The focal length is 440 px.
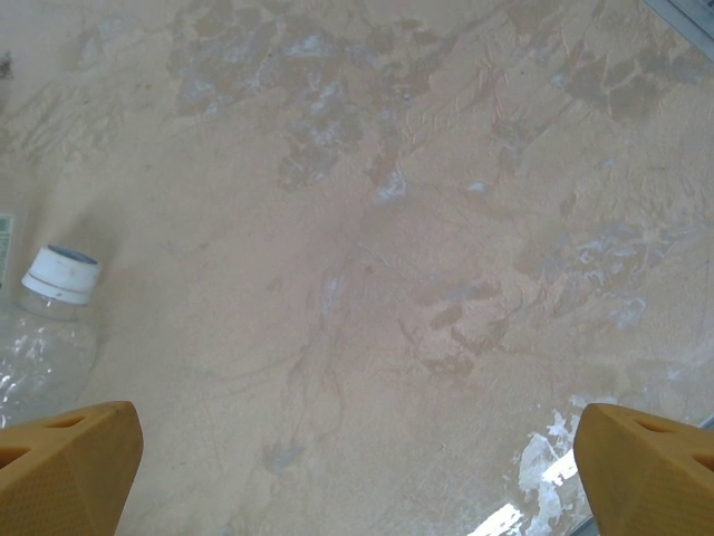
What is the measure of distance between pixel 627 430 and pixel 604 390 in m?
0.17

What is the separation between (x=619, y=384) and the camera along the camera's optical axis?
224 millimetres

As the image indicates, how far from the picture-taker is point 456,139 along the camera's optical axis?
0.25 meters

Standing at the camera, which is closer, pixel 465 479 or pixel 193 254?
pixel 465 479

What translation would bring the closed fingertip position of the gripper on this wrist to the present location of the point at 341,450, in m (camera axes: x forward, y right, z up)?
(0.142, -0.007, -0.066)

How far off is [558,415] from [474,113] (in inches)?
6.67

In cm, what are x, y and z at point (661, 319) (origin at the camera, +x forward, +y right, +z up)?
(22.5, 15.8, -2.8)

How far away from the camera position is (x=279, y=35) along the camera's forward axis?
0.879 feet

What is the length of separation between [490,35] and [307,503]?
0.922 ft

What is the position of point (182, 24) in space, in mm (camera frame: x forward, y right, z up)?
(277, -109, 153)

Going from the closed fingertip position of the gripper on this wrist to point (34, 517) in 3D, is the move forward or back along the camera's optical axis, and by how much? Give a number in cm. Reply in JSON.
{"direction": "back", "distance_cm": 2.8}

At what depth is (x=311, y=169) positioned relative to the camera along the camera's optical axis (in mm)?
256

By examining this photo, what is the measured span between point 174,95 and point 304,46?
8.6 centimetres

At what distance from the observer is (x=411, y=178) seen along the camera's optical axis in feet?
0.81

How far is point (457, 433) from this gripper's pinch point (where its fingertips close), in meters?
0.16

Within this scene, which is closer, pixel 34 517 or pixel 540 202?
pixel 34 517

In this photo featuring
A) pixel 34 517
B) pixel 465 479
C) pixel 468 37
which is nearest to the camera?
pixel 34 517

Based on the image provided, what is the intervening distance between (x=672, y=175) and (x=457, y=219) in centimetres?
11.5

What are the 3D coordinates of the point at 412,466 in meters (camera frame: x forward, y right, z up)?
(0.231, 0.031, -0.106)

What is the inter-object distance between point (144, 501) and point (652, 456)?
26.2 cm

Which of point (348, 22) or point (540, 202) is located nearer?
point (540, 202)

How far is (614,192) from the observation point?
0.23 m

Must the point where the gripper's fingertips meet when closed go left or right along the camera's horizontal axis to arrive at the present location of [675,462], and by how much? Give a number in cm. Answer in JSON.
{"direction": "right", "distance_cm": 4.8}

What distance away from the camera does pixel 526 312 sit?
233mm

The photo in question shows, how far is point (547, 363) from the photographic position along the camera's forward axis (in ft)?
0.75

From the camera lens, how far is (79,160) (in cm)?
27.4

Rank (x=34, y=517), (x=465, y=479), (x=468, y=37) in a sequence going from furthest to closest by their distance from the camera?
1. (x=468, y=37)
2. (x=465, y=479)
3. (x=34, y=517)
